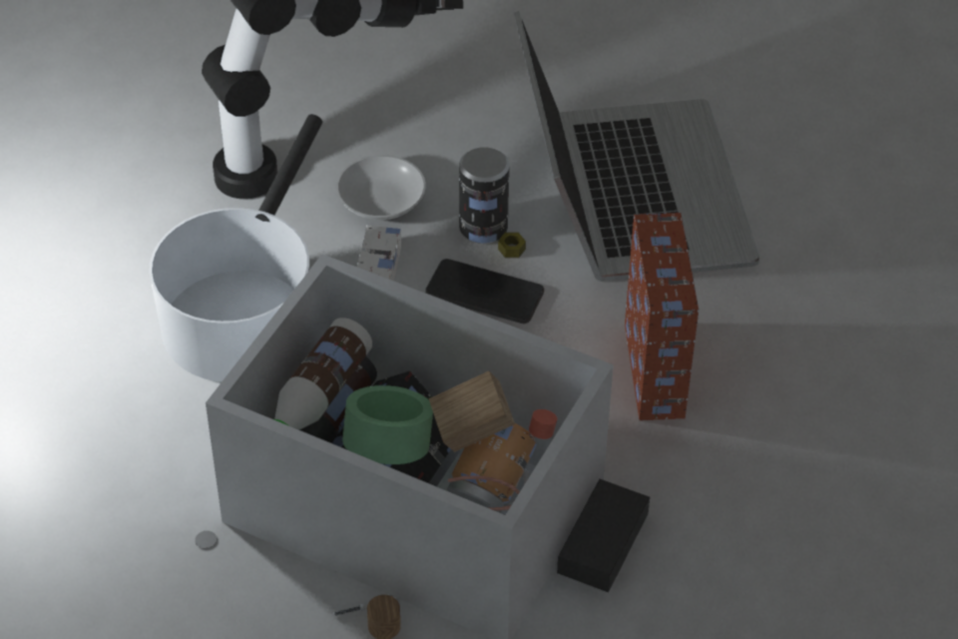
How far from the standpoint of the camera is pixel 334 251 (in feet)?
9.058

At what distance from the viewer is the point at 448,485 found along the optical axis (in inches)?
92.84

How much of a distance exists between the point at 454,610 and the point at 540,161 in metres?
0.778

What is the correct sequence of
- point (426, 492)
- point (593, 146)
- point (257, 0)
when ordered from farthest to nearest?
1. point (593, 146)
2. point (257, 0)
3. point (426, 492)

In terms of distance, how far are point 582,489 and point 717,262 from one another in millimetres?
469

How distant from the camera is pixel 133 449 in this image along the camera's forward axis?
2.530 m

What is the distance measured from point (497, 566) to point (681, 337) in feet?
1.293

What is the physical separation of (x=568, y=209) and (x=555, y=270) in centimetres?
14.6

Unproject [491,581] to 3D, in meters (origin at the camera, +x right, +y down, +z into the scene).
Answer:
(0.014, 0.288, 2.267)

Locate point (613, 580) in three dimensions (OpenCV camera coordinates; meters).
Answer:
(0.156, 0.303, 2.395)

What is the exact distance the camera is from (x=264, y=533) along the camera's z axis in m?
2.428

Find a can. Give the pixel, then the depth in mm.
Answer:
(483, 195), 2700 mm

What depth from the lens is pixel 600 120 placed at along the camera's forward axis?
2.922 meters

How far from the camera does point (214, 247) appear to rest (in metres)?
2.690

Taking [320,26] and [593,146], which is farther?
[593,146]

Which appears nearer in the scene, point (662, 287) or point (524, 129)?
point (662, 287)

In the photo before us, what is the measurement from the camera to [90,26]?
307.1 centimetres

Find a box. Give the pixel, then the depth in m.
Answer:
(603, 535), 2.404 m

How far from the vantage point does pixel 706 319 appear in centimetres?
268.3
